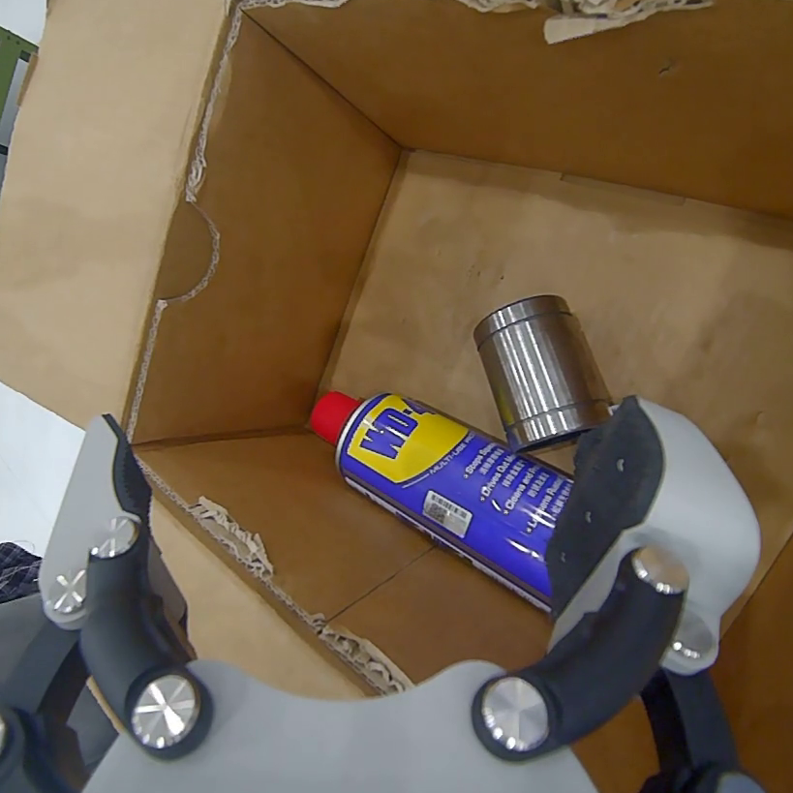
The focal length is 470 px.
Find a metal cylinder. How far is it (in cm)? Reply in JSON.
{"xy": [549, 391], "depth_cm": 21.9}
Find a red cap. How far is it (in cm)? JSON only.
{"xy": [334, 410], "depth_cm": 29.8}
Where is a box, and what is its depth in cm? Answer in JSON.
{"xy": [725, 129], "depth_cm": 15.4}
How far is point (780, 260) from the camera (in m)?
0.21
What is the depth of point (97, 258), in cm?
23.4
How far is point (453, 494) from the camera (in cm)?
23.4
